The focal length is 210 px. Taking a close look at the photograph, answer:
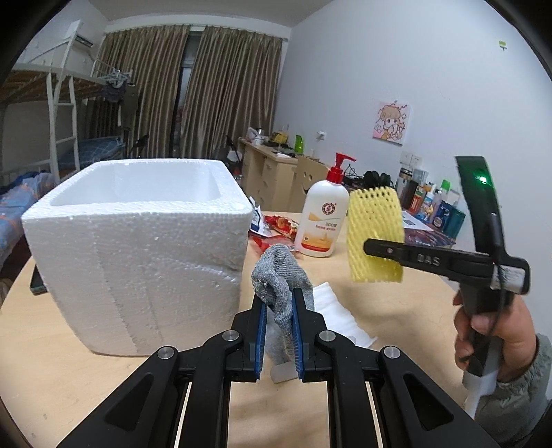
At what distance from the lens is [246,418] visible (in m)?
0.139

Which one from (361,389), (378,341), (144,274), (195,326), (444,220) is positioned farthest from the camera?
(444,220)

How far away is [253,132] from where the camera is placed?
103.87 inches

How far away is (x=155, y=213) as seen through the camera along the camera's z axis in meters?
0.104

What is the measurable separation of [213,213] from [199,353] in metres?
0.077

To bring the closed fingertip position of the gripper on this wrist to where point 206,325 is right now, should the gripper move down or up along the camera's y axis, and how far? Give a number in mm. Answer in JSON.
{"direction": "down", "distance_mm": 39}

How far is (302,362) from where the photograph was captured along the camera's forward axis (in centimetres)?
6.6

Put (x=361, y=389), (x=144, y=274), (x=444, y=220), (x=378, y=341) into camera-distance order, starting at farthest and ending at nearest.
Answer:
(x=444, y=220) → (x=378, y=341) → (x=144, y=274) → (x=361, y=389)

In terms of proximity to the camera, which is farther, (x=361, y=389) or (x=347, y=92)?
(x=347, y=92)

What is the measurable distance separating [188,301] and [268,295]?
7.9 cm

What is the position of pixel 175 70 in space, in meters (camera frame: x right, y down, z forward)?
(-1.594, -2.660, 2.250)

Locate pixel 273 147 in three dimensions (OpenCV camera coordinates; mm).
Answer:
(-42, -1135, 2434)

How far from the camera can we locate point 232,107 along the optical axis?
2.923 meters

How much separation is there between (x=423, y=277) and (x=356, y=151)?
1396 mm

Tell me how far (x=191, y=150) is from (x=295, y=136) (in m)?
1.801

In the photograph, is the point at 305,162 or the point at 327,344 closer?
the point at 327,344

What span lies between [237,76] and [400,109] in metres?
2.780

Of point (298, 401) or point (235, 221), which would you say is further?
point (298, 401)

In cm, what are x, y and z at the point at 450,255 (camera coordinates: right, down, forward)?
(12.1, 1.1, 11.1)

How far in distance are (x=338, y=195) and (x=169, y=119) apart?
348.7 cm

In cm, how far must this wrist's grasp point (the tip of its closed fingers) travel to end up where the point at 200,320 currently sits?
7.7

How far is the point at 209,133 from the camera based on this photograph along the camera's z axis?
118.34 inches

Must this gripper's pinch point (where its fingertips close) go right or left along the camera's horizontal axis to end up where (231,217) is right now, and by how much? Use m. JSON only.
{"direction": "left", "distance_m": 0.027}

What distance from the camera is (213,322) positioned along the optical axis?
0.551ft

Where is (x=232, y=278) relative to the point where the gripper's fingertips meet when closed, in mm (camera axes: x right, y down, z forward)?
(-32, -7, 20)

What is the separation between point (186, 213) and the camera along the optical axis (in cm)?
11.1

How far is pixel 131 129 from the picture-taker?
2.426 meters
